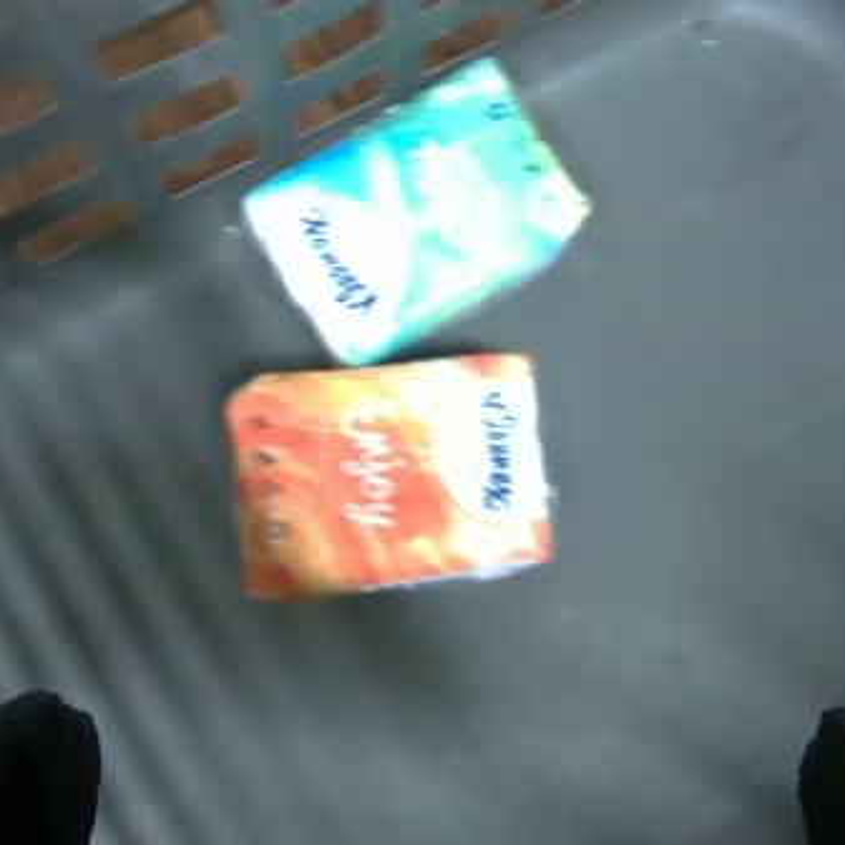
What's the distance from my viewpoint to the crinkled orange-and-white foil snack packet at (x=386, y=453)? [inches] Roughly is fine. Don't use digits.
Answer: Eight inches
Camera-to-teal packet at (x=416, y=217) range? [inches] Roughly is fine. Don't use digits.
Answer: Eight inches
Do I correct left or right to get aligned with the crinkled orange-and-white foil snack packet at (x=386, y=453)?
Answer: Left
